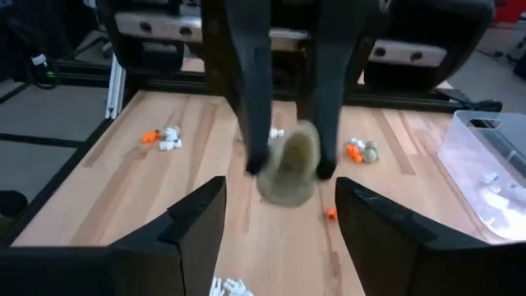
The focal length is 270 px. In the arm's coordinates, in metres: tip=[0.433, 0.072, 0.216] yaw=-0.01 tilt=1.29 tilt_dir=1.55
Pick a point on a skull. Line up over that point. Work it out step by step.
Skull: at (289, 171)
Where the gripper would land: (286, 191)
Error right in the picture: about -0.002 m
Error up in the picture: about -0.014 m (measured in the arm's xy plane; from this camera angle, the point appears above the landing spot)
Picture right, in the arm's axes = (cos(yaw), sin(yaw)) = (cos(-0.01), sin(-0.01)) = (1.000, -0.010)
Picture up, in the arm's axes = (-sin(yaw), cos(yaw)) = (0.010, 1.000)
Move = error right * picture right + error up * picture up = -0.002 * (1.000, -0.010) + (-0.014) * (0.010, 1.000) = (-0.002, -0.014) m
Target = tip + move = (0.433, 0.072) + (-0.002, -0.014) = (0.431, 0.058) m
Length of the move = sqrt((-0.002)^2 + (-0.014)^2) = 0.014 m
Lined up before the move (within 0.02 m)? 0.014 < 0.02, so yes
